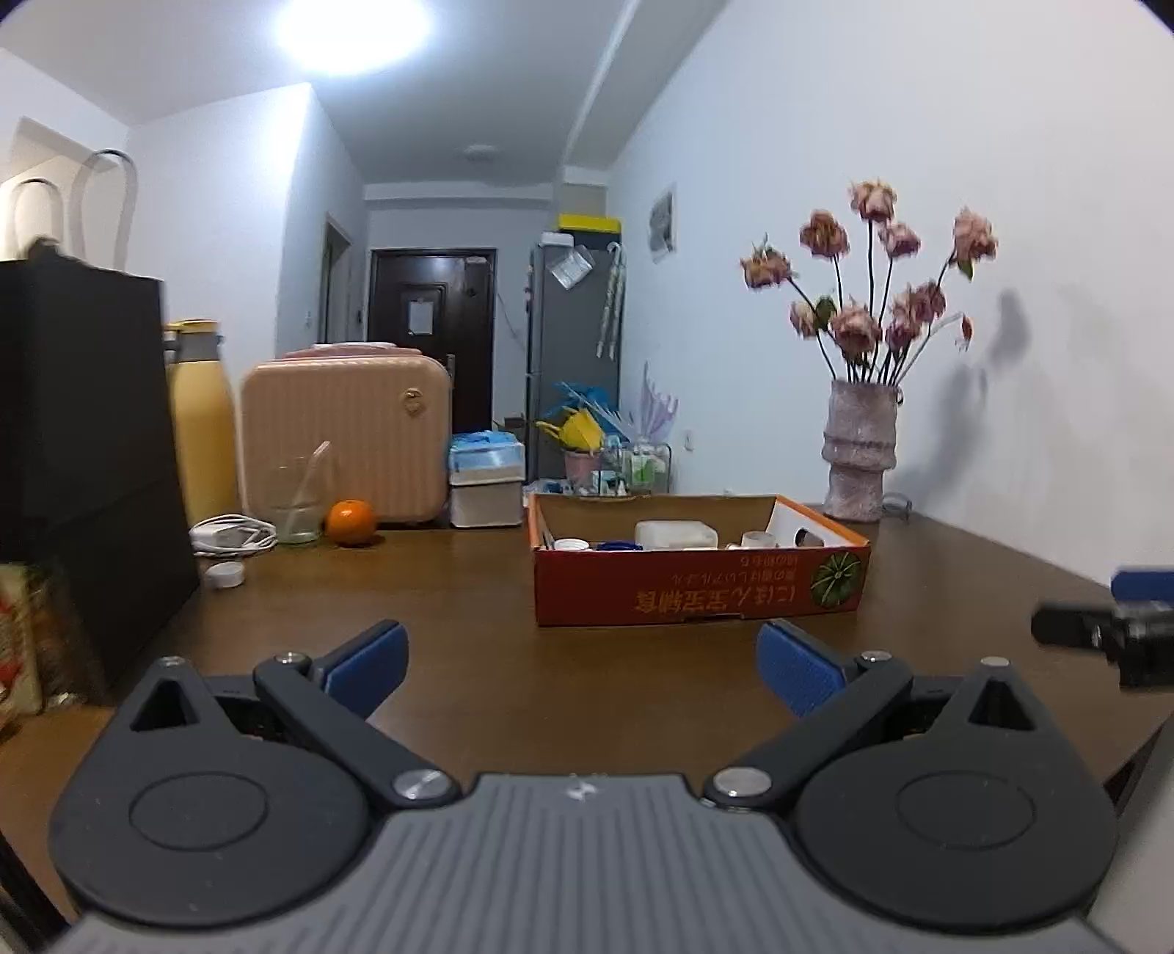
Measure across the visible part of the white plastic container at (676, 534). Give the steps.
Real span ≈ 9.7 cm
Edges: (635, 536), (717, 536)
Span in the image = 717 - 635 = 82 px
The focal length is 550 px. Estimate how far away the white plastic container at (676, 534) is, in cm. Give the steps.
Distance = focal length · real span / span in the image = 550 · 9.7 / 82 = 65.1 cm
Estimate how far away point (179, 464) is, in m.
0.454
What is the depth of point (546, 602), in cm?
45.8
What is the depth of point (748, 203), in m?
1.614
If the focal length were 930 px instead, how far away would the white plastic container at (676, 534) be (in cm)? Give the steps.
Distance = focal length · real span / span in the image = 930 · 9.7 / 82 = 110.0 cm
